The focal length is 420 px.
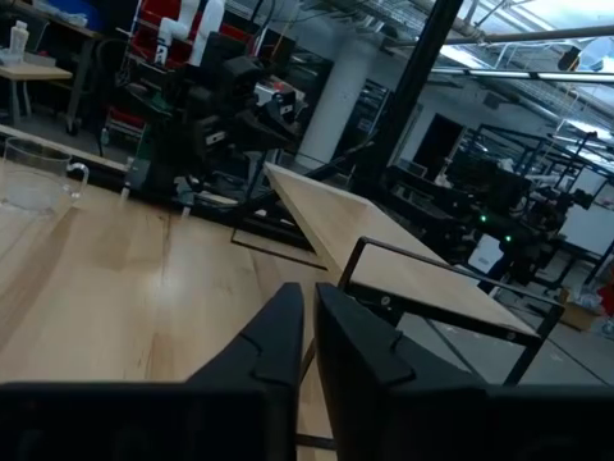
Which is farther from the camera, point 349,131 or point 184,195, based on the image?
point 349,131

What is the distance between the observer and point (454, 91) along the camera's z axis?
4.59 meters

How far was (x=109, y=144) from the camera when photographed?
3.20 metres

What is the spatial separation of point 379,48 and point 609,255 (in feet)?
10.23

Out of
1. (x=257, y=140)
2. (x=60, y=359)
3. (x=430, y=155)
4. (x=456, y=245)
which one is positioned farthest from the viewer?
(x=430, y=155)

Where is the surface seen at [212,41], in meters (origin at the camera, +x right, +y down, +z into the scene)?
(-0.147, -0.294, 0.637)

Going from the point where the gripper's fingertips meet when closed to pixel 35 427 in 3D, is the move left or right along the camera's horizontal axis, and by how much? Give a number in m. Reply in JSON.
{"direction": "left", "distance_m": 0.025}

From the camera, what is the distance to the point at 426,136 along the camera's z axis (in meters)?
4.58

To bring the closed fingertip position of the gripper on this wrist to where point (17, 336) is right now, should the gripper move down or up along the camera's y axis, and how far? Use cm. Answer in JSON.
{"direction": "down", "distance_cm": 6.3}

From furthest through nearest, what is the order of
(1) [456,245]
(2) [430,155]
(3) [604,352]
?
(2) [430,155] → (3) [604,352] → (1) [456,245]

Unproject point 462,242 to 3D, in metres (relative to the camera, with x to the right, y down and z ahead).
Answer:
(0.342, 0.027, 0.941)

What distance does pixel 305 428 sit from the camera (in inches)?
13.34

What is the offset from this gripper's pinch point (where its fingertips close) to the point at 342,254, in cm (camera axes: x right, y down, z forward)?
(2.9, 0.1, 26.3)

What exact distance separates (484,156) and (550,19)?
55.35 inches

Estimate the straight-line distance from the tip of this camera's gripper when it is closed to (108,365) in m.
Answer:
0.28

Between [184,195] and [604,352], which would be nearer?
[184,195]

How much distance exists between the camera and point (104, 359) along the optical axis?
325mm

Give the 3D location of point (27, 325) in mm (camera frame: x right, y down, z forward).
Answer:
(-228, 78, 320)

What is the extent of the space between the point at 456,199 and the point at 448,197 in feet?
0.12

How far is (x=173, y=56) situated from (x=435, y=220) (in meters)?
2.18

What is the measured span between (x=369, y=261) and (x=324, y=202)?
21.7 cm

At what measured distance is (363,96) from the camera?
4747 mm

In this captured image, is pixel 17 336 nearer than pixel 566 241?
Yes

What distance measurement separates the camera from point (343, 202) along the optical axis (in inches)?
23.52

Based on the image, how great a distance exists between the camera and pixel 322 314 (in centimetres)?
9.4

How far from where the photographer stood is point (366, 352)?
69 mm

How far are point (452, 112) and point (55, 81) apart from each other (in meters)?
3.86
